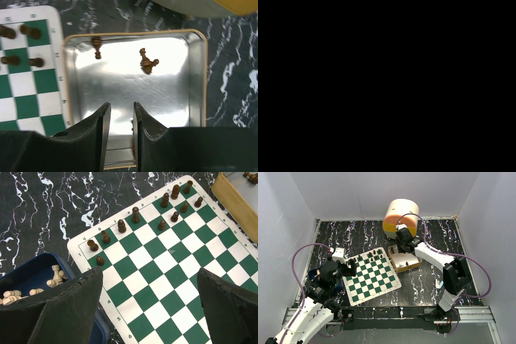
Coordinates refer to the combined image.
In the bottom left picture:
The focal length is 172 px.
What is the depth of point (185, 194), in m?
0.406
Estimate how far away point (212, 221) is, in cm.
39.0
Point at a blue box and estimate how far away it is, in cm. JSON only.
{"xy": [37, 273], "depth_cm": 32.0}
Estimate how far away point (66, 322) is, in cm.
8.6
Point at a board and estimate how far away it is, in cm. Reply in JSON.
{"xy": [165, 264], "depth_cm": 35.0}
